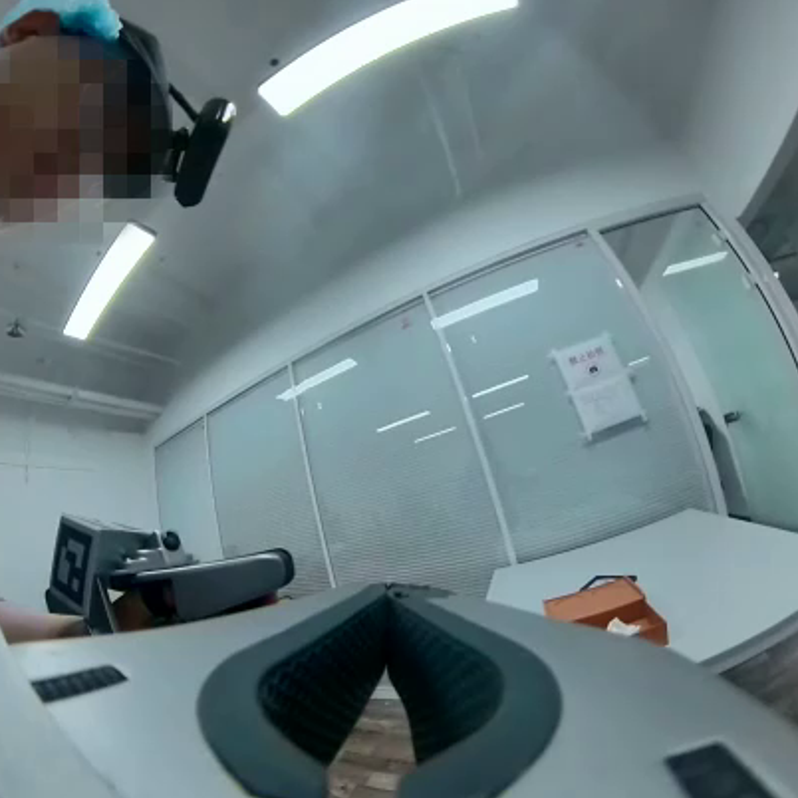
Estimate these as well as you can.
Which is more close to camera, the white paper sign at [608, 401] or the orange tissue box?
The orange tissue box, it seems.
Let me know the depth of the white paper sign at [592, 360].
Depth: 133.9 centimetres.
